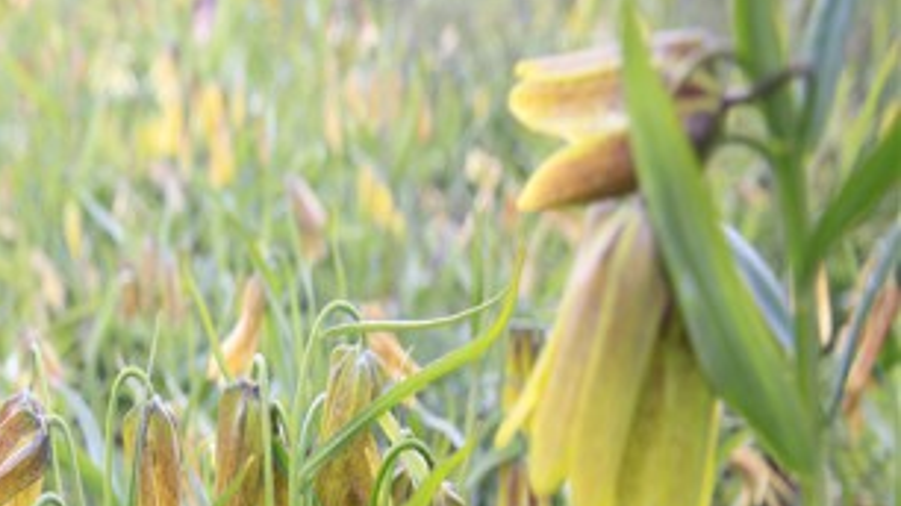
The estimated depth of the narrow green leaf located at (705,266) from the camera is 0.262 m.
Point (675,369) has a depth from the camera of 0.277 m.
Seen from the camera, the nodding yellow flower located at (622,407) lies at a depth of 0.276 m.
